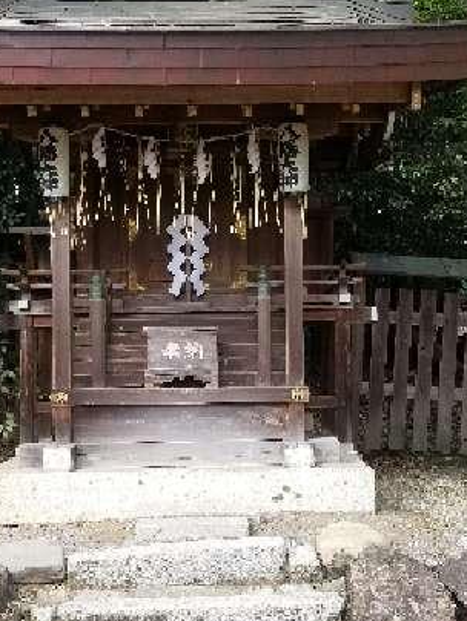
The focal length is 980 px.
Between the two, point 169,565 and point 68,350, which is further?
point 68,350

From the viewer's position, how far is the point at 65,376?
20.6ft

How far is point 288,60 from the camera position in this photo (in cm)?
541

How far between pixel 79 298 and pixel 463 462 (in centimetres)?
350

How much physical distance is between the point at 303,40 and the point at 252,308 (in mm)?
1909

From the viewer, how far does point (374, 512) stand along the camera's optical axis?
20.1 ft

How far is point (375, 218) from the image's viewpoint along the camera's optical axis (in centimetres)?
959

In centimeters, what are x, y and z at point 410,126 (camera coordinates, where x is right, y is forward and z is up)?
(159, 886, 165)

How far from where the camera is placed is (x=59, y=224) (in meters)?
6.27

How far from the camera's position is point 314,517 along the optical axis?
5970 millimetres

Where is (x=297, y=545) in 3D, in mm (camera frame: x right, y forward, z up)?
(354, 5406, -1307)

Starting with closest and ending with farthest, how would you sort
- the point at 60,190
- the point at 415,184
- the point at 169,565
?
the point at 169,565
the point at 60,190
the point at 415,184

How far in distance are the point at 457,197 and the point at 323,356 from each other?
8.31 ft

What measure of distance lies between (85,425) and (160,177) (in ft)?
6.02

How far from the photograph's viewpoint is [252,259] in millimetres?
7085

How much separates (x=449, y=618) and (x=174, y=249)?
323cm

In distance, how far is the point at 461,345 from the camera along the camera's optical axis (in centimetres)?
956

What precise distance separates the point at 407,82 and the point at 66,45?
189 cm

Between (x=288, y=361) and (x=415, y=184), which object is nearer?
(x=288, y=361)

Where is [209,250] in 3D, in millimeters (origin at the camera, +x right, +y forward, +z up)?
(-171, 7037, 427)

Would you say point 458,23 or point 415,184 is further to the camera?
point 415,184

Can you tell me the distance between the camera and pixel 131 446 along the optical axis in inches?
263

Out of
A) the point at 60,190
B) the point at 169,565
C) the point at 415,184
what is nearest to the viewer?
the point at 169,565
